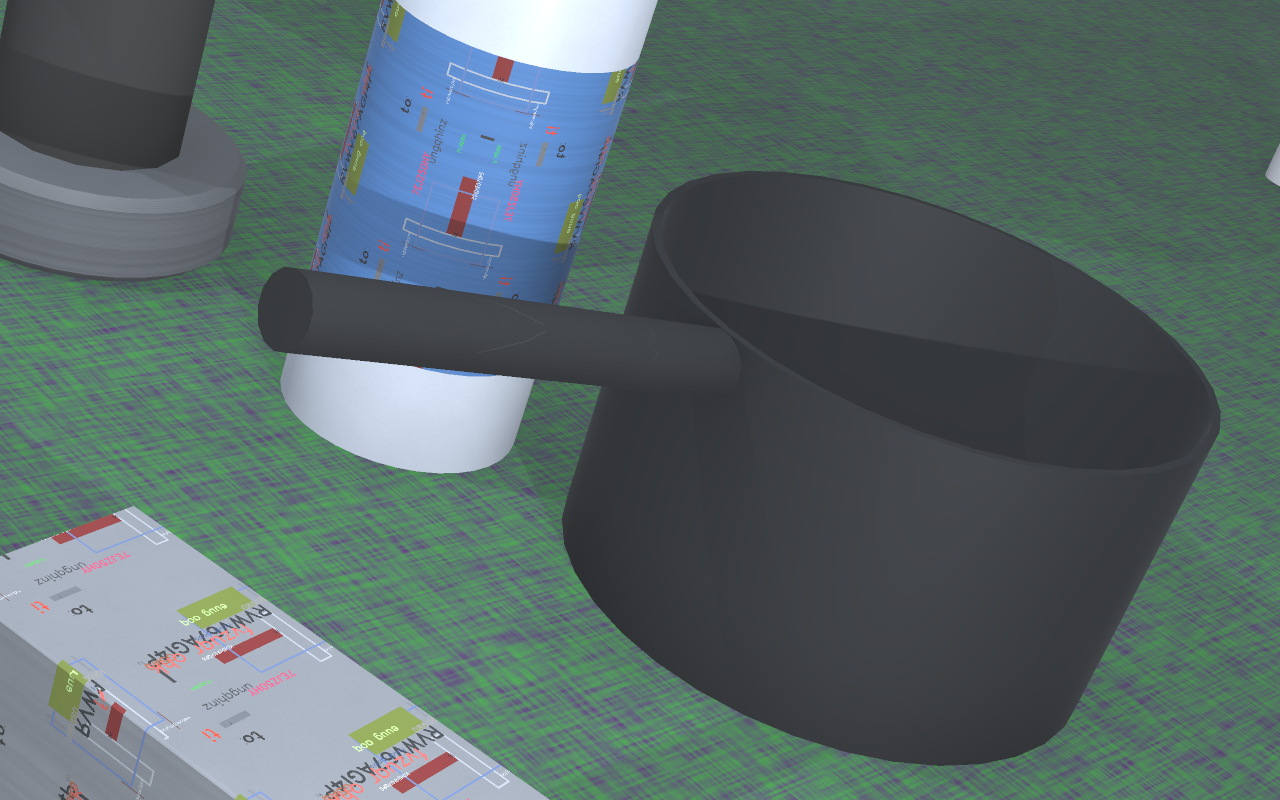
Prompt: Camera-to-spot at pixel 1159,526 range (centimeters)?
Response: The camera is 72.6 cm from the spot at pixel 1159,526.

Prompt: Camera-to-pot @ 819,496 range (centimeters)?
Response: The camera is 68.6 cm from the pot @ 819,496.

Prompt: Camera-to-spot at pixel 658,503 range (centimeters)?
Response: The camera is 72.3 cm from the spot at pixel 658,503.

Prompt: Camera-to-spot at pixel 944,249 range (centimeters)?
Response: The camera is 85.1 cm from the spot at pixel 944,249.

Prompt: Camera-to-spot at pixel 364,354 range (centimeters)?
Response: The camera is 58.4 cm from the spot at pixel 364,354.

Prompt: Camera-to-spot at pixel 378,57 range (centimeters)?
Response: The camera is 74.9 cm from the spot at pixel 378,57.

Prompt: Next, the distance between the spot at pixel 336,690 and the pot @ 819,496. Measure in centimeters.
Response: Around 21.6 cm.

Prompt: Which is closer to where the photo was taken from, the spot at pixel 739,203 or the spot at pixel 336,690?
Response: The spot at pixel 336,690 sits closer.

